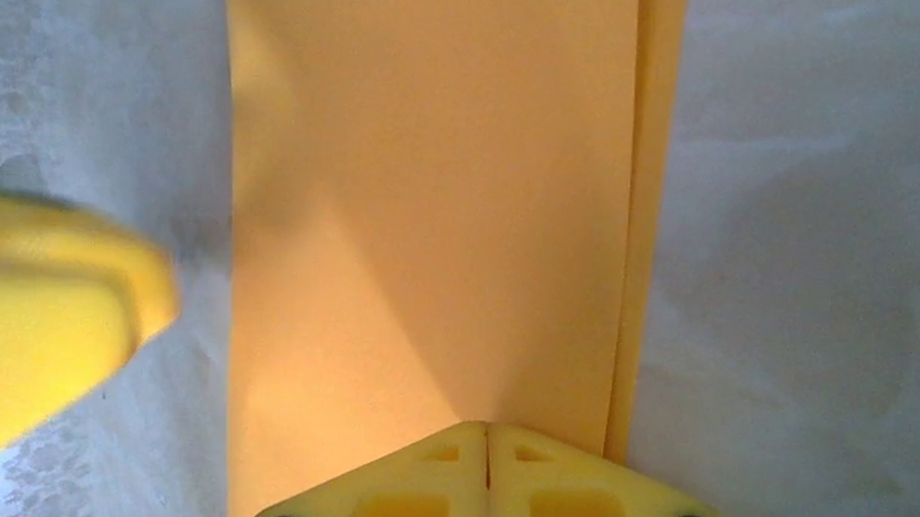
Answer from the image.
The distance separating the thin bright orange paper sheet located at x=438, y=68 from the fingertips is 2.4 in.
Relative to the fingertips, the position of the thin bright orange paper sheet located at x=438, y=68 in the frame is higher.
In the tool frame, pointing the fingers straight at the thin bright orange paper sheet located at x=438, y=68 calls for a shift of 0.3 in to the left and 2.2 in up.
